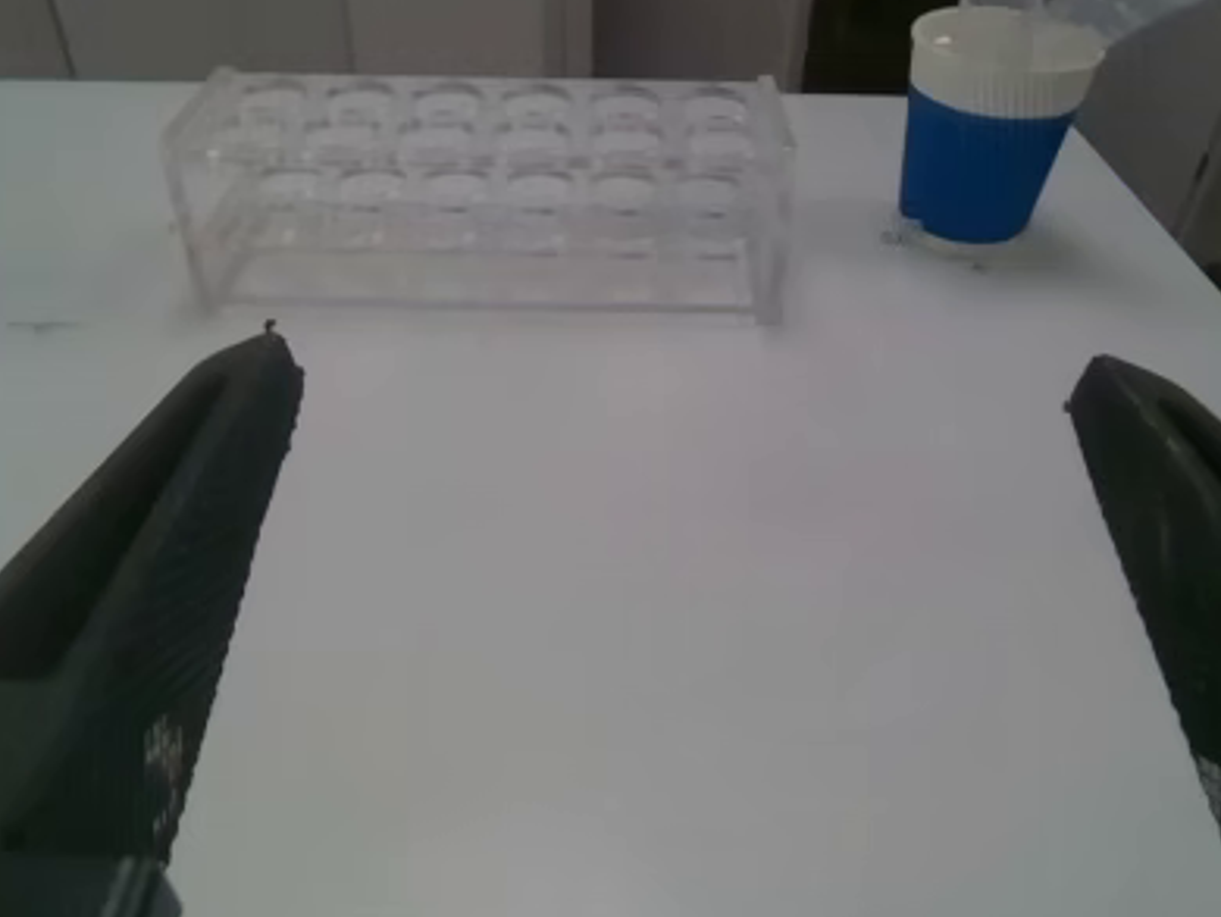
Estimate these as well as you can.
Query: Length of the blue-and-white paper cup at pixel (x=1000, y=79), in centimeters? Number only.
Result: 9.7
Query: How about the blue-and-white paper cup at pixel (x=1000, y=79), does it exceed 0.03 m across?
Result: yes
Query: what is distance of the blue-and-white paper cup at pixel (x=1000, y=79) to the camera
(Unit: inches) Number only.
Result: 16.0
